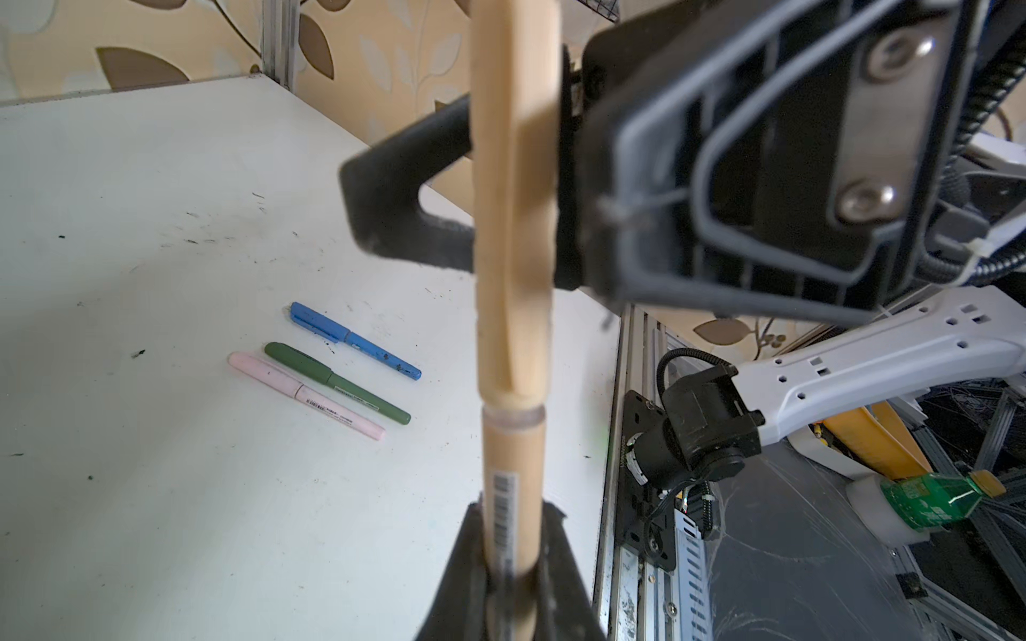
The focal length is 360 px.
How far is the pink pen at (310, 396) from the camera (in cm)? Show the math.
Physical span ~ 14.0 cm
Edges: (230, 354), (383, 434)
Span in the image = sqrt((383 - 230)**2 + (434 - 354)**2) = 173 px
Depth = focal length * physical span / span in the image = 360 * 14.0 / 173 = 29.1 cm
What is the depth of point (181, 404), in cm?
26.8
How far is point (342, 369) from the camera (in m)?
0.341
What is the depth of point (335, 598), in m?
0.242
